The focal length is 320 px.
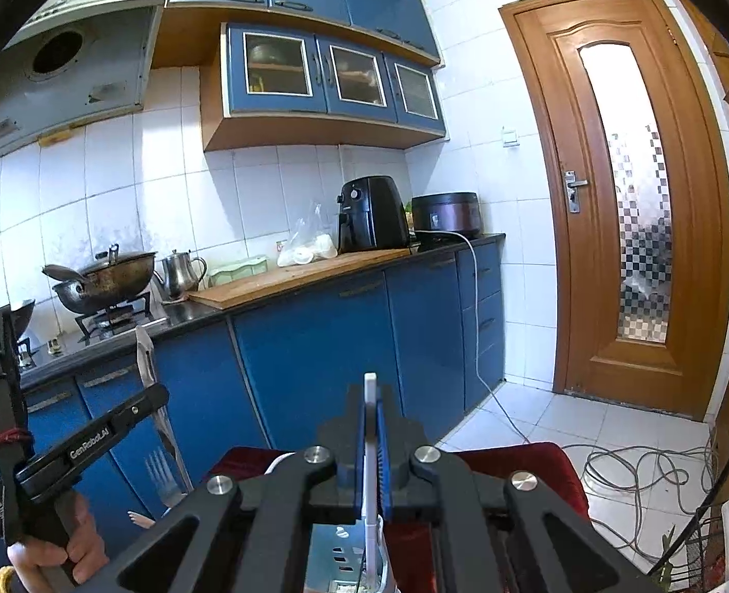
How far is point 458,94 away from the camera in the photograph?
135.0cm

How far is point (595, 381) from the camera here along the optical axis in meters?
1.189

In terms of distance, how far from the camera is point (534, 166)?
3.953 ft

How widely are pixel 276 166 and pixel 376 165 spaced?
595 millimetres

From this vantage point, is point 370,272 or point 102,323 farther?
point 370,272

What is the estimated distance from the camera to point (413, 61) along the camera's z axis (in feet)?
4.432

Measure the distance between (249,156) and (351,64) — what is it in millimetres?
597

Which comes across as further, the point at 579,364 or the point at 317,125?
the point at 579,364

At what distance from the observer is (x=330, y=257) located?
1.099m

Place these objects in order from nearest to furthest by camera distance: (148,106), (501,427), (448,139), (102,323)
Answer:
(102,323)
(148,106)
(501,427)
(448,139)

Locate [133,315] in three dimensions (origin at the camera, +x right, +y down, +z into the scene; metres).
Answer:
(-0.642, 0.043, 0.703)

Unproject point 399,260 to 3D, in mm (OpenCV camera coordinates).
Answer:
(112, -116, 989)

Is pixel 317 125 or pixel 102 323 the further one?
pixel 317 125

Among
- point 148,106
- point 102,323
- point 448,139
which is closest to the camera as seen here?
point 102,323

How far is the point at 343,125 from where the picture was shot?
1.150 meters

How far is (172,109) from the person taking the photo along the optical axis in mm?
888

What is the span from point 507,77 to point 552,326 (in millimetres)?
1249

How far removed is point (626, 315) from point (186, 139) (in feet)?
6.455

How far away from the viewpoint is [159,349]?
21.72 inches

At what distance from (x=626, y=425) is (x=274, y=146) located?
6.493 feet

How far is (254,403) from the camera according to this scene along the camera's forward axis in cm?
71.1

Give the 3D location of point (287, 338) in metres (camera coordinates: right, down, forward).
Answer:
(-0.194, 0.104, 0.772)

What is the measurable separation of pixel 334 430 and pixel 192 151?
49.04 inches
